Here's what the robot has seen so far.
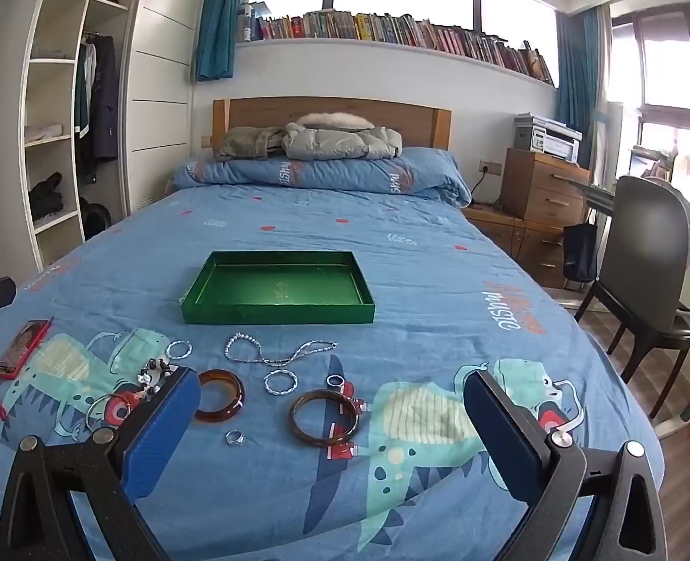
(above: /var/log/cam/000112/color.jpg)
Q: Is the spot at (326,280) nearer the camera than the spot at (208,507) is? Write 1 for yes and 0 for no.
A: 0
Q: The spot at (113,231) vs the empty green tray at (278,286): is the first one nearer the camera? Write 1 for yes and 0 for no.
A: 0
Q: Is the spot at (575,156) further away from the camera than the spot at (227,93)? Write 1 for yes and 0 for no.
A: 0
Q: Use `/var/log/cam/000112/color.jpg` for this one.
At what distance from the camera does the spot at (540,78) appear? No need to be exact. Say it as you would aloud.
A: Sixty inches.
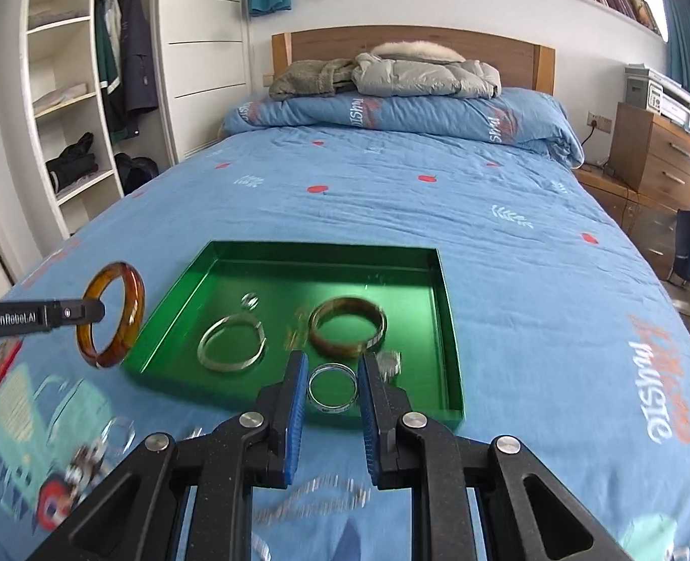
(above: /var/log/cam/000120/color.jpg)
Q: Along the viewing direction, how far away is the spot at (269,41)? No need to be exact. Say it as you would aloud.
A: Fifty-seven inches.
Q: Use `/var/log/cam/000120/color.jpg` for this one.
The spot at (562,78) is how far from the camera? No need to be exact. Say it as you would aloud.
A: Forty-two inches.
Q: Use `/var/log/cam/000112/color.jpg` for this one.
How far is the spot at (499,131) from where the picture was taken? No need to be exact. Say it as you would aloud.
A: Seventy inches.
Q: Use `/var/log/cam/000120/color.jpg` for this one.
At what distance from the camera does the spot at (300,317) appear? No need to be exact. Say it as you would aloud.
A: Thirteen inches.
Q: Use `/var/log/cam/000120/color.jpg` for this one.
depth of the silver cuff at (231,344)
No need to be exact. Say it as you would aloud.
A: Eleven inches.
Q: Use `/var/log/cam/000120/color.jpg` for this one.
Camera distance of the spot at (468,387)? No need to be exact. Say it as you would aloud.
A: Ten inches.
